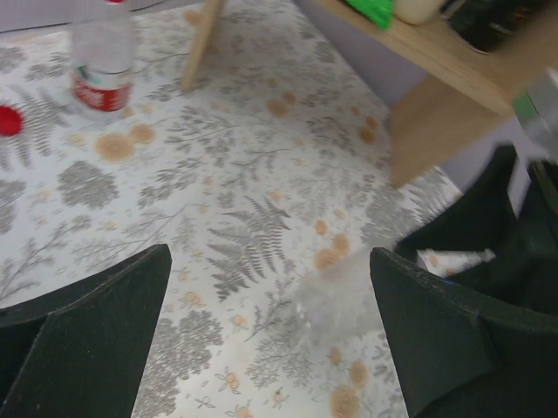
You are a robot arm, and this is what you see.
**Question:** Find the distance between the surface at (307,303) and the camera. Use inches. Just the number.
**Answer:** 17.0

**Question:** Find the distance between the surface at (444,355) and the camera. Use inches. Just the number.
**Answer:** 3.4

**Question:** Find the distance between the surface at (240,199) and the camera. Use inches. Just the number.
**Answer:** 17.9

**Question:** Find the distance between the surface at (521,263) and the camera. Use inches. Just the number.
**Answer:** 7.2

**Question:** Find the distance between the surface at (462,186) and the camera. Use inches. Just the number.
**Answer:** 28.8

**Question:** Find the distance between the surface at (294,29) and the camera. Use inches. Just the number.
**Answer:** 26.3

